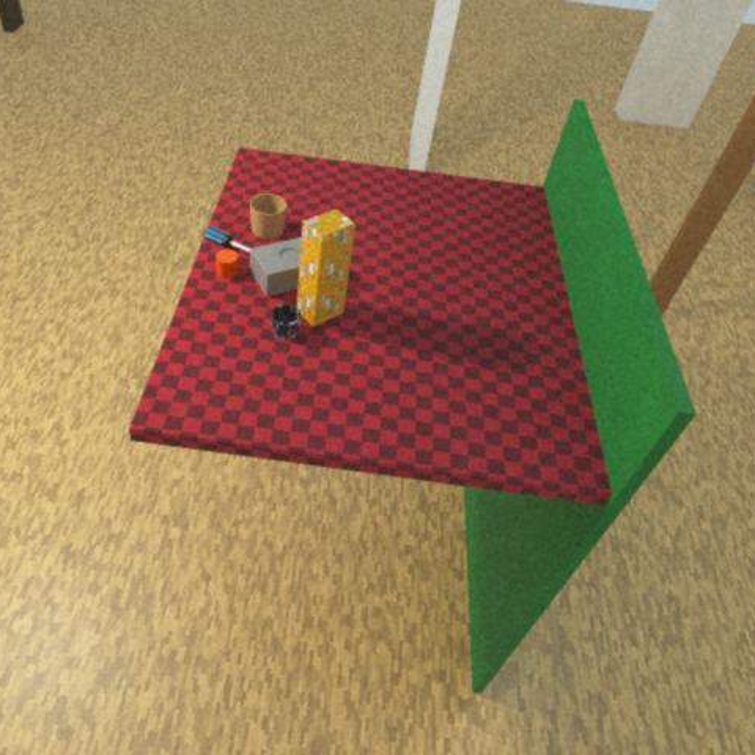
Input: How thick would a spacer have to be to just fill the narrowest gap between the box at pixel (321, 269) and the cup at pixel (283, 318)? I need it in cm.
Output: 1.9 cm
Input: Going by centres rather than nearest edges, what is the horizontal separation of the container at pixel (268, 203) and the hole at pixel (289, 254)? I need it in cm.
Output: 14.3 cm
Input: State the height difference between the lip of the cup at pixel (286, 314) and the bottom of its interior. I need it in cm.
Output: 3.1 cm
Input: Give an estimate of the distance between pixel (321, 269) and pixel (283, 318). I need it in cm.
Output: 12.2 cm
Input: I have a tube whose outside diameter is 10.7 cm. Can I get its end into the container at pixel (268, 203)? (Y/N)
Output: N
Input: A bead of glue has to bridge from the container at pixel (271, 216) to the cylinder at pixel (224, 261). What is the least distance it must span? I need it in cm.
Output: 9.7 cm
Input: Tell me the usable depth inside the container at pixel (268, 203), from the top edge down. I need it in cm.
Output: 5.4 cm
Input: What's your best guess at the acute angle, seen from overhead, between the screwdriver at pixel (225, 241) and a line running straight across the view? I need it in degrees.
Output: 27°
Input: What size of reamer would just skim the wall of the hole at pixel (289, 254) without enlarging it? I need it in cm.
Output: 3.8 cm
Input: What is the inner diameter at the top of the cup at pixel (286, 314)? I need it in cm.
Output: 4.4 cm
